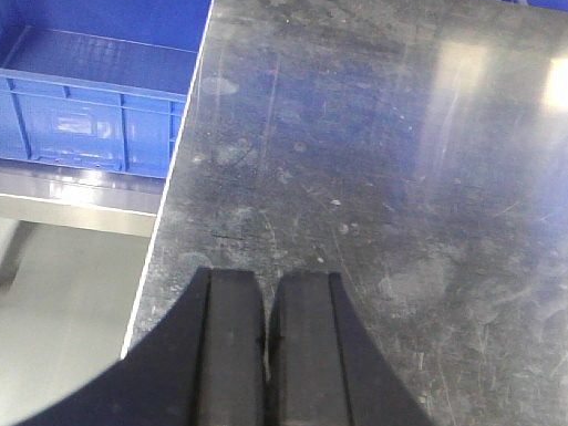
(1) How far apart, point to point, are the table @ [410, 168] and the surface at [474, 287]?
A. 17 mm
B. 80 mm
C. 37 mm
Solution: B.
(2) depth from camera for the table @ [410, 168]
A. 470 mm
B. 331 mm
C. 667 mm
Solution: B.
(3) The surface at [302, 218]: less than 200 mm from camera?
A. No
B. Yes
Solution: A.
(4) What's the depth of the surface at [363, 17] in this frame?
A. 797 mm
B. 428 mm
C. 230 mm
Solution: B.
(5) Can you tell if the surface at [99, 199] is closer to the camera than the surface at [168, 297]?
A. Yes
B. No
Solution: B.
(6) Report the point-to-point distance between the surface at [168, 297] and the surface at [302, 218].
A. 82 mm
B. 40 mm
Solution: A.
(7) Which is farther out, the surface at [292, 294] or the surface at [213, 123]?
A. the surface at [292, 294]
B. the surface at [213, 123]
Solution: B.
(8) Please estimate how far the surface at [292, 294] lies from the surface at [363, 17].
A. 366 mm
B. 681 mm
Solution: A.
